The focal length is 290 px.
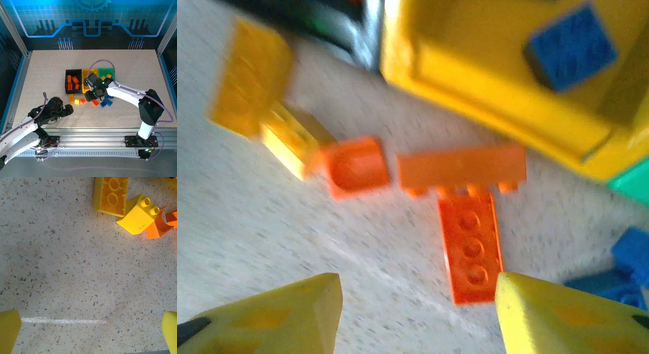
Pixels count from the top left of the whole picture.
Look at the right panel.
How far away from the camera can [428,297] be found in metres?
0.186

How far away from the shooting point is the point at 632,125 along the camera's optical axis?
0.113m

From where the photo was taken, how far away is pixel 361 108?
0.182 m

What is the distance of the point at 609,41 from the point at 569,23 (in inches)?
0.79

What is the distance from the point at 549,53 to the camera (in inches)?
5.50

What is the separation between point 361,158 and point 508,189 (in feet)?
0.281

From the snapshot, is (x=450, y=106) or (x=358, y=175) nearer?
(x=450, y=106)

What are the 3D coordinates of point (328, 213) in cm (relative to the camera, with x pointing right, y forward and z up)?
(-5.7, 19.2, -2.2)

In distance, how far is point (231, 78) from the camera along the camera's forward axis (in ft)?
0.564

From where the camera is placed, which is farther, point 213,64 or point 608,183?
point 213,64

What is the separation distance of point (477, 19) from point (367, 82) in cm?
7.3

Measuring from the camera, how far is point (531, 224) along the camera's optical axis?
0.171m

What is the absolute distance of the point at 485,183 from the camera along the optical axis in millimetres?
143

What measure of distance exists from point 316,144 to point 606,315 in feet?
0.480

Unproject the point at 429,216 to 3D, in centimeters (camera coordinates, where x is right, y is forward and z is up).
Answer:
(1.0, 18.1, -2.3)

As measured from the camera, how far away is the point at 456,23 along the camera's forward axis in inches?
6.38

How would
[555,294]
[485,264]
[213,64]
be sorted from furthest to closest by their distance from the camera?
[213,64] → [485,264] → [555,294]
